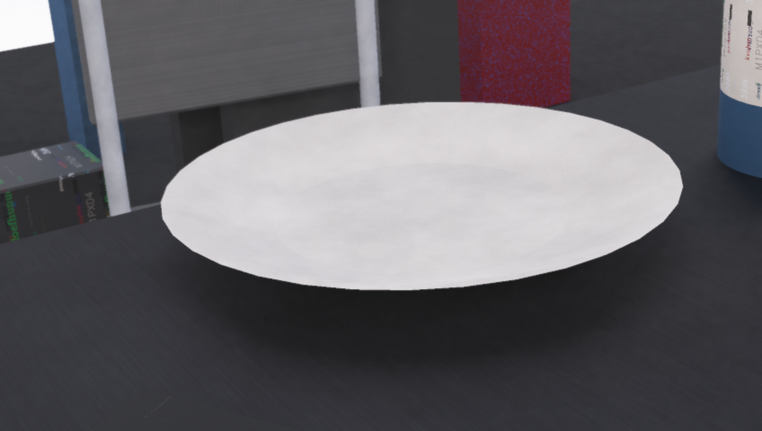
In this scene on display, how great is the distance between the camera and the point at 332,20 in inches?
68.52

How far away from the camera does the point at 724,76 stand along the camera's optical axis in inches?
26.87

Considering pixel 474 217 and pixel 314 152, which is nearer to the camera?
pixel 474 217

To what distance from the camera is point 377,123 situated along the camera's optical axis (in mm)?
743

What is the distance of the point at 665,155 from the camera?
25.45 inches

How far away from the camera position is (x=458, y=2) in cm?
342.5

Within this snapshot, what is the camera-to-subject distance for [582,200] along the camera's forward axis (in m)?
0.64

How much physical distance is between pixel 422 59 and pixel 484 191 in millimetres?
1276

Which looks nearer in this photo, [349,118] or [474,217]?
[474,217]

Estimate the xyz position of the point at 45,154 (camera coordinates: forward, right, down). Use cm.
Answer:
(227.4, -61.7, -11.1)

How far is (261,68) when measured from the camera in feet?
5.66

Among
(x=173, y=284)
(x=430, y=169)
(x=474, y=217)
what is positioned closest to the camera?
(x=173, y=284)

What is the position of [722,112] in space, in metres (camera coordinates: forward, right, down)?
(0.691, 0.191, -0.057)

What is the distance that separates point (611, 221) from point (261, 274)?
0.18 metres

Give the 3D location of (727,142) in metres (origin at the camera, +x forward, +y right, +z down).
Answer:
(0.689, 0.193, -0.041)

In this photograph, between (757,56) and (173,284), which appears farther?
(757,56)

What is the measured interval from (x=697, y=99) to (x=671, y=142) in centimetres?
8.9

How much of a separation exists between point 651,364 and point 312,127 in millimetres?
305

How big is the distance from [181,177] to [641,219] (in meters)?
0.24

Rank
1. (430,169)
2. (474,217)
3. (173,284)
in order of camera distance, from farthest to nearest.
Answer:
(430,169) > (474,217) > (173,284)

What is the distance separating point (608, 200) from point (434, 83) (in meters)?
1.33

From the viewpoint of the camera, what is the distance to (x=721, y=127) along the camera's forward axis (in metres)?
0.70

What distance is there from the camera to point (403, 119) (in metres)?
0.74
